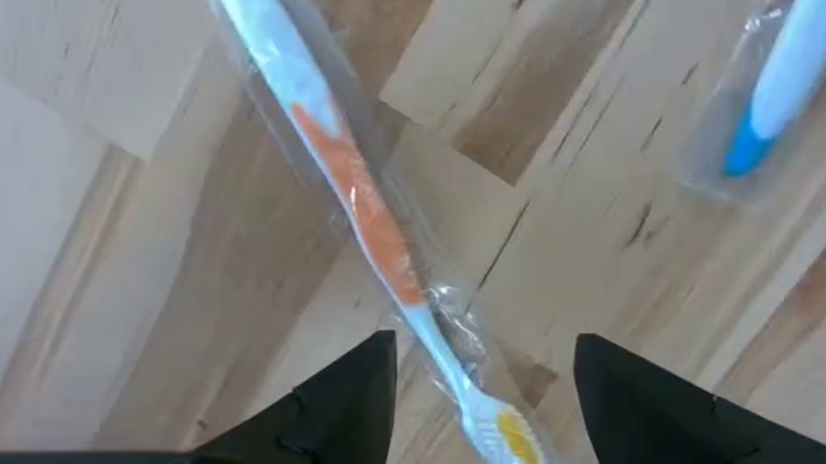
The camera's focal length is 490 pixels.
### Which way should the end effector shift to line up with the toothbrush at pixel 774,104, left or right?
right

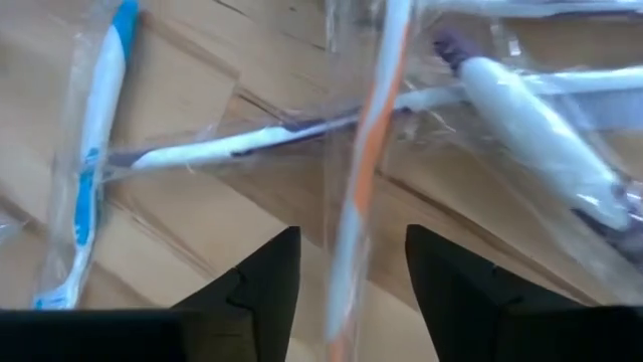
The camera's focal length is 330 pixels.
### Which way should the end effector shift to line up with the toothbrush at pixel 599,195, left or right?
right

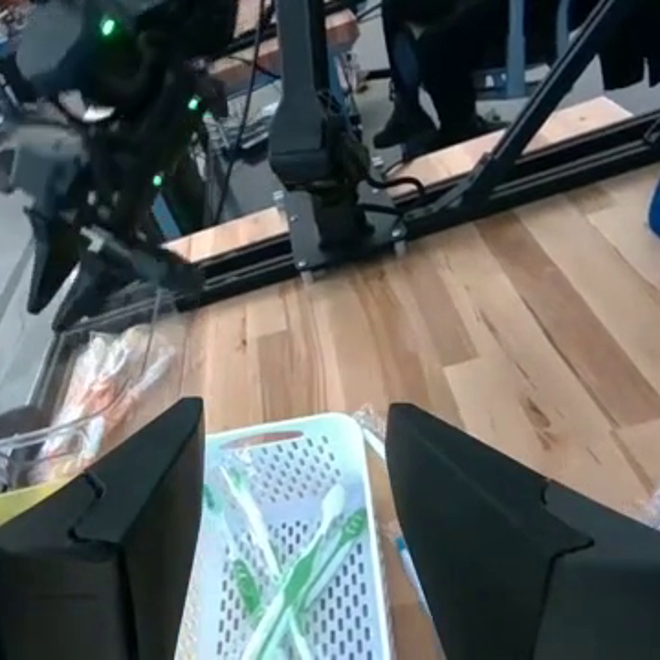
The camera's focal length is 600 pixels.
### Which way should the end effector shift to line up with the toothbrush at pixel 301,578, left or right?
right

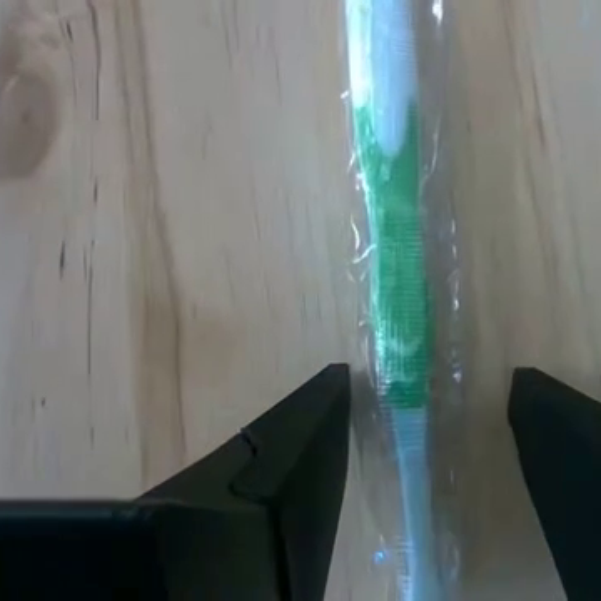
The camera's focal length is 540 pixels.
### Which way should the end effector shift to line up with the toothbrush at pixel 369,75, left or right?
left

